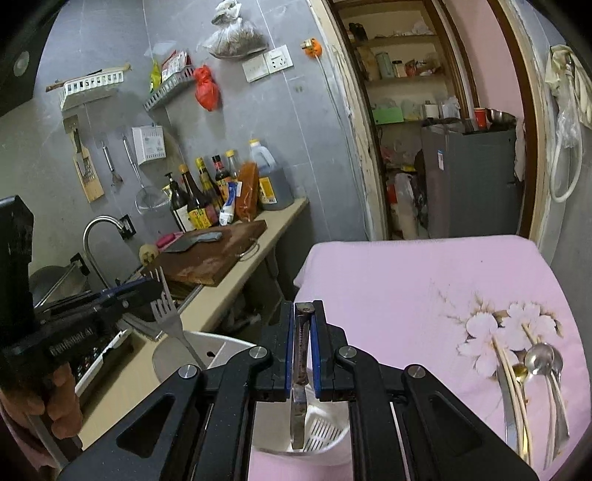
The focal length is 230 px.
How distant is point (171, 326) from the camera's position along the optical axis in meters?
0.16

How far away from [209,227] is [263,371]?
0.77 meters

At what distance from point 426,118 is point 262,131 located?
4.691ft

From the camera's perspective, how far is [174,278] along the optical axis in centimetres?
51.1

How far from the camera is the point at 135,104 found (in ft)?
2.02

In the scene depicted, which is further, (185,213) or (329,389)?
(185,213)

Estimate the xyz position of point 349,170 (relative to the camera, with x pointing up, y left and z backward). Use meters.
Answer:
(0.257, -0.167, -0.695)

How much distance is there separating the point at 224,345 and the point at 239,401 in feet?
0.46

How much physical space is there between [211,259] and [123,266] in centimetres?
44.3

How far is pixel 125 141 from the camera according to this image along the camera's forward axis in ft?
2.01

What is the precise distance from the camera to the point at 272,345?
0.279ft

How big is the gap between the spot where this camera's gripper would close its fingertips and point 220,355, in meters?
0.10

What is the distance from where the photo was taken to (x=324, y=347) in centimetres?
8.2

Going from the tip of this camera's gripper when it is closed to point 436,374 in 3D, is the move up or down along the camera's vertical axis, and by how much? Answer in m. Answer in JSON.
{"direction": "down", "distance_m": 0.106}

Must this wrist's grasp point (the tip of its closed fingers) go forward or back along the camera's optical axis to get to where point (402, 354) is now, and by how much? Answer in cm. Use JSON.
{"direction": "forward", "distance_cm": 10.6}

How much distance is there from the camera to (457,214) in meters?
0.93

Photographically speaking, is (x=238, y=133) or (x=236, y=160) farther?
(x=236, y=160)

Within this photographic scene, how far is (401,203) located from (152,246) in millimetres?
1534

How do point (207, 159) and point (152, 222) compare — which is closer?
point (152, 222)

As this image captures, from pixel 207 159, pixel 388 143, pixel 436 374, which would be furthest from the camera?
pixel 388 143

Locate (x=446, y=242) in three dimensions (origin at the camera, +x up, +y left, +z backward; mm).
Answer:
(14, -281, -365)

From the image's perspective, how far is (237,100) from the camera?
0.66 m

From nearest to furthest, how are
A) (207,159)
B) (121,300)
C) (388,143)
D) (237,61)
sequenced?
(121,300) < (237,61) < (207,159) < (388,143)

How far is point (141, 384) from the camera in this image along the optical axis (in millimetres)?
265

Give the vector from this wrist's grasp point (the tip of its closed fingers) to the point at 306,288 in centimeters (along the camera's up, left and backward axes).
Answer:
(-3.0, -1.4, -25.7)

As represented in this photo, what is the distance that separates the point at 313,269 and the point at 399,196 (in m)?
1.33

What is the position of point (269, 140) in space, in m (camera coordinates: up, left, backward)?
(0.377, 0.096, -0.721)
